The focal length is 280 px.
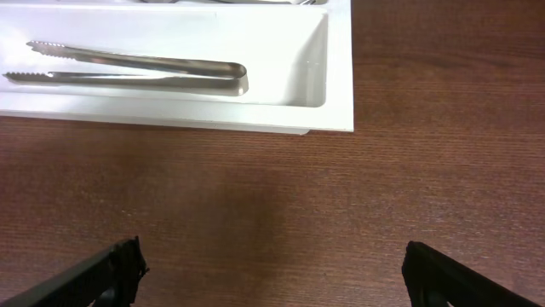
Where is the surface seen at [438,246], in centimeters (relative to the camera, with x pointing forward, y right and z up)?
(18.1, 11.1, -6.2)

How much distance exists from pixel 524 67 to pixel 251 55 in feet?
0.791

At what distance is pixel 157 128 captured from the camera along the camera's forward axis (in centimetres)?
23.4

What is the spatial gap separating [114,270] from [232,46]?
210 mm

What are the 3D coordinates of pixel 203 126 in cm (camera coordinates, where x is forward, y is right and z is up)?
(22.3, -5.3, 2.1)

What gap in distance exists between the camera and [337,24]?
0.655 feet

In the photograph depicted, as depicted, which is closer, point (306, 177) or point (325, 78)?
point (325, 78)

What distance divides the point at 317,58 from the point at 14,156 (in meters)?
0.263

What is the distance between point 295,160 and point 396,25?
0.588 ft

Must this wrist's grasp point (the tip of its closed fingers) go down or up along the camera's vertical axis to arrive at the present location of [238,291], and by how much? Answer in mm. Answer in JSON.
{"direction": "down", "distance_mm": 54}

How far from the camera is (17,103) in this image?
187 millimetres

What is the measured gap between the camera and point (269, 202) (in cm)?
20.0

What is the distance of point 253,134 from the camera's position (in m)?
0.226

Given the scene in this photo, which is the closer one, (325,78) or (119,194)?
(325,78)

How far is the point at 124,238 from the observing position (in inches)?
7.67

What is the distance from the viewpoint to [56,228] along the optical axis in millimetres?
201

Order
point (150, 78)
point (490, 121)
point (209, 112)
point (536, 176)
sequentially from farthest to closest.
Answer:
1. point (150, 78)
2. point (490, 121)
3. point (536, 176)
4. point (209, 112)

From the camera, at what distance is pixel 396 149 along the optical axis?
0.698ft

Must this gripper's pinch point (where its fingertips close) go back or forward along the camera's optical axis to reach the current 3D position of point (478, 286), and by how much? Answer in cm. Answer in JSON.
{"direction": "back", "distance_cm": 3.1}

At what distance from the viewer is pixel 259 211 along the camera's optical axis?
198 millimetres

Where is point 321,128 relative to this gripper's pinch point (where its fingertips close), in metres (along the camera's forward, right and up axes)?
(0.071, 0.031, 0.049)

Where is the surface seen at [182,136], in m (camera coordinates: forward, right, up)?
(0.229, -0.072, 0.013)

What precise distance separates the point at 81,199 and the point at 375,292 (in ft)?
0.719

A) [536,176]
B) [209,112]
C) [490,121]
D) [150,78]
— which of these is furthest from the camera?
[150,78]

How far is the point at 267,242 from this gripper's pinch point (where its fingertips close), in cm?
9.7

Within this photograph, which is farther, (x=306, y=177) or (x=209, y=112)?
(x=306, y=177)

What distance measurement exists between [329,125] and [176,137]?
0.130 meters
